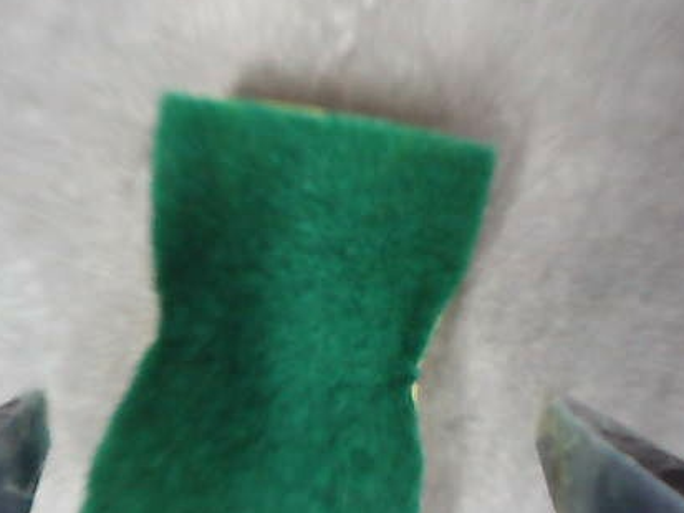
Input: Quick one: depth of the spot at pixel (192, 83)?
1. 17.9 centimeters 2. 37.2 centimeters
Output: 1.
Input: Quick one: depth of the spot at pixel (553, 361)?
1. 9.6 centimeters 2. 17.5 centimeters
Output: 2.
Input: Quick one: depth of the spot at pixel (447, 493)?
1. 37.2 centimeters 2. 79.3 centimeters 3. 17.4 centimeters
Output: 3.
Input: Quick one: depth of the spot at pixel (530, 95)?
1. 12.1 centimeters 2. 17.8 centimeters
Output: 2.
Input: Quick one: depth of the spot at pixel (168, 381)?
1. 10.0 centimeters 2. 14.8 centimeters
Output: 2.
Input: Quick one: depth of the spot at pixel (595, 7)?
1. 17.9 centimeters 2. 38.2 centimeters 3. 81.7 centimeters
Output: 1.
